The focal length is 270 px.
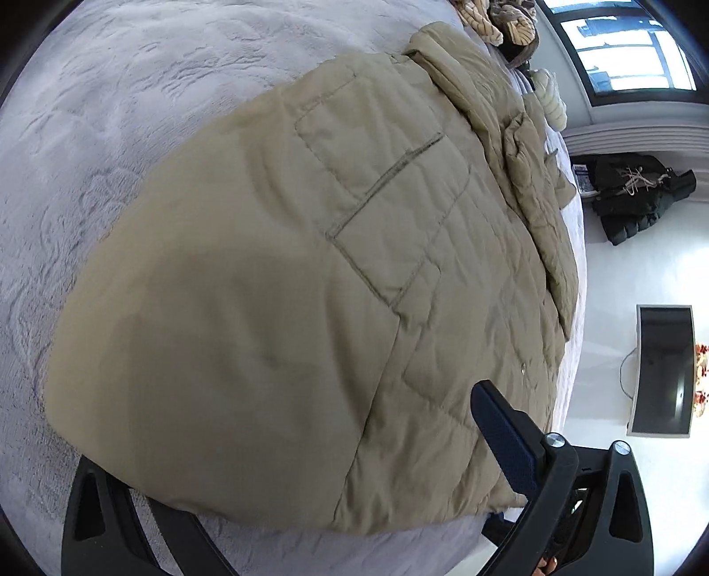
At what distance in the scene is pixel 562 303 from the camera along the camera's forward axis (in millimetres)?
327

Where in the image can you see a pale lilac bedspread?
(89, 132)

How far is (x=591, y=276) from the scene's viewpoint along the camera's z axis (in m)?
1.281

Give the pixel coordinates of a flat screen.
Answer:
(660,367)

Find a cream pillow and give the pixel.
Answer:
(550, 97)

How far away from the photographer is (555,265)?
0.301m

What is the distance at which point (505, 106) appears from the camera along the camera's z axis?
21.3cm

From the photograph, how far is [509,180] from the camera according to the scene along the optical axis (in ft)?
0.769

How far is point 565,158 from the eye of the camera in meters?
0.814

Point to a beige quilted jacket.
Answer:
(309, 265)

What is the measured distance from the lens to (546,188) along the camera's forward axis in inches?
10.89

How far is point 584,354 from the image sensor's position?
1.127 m
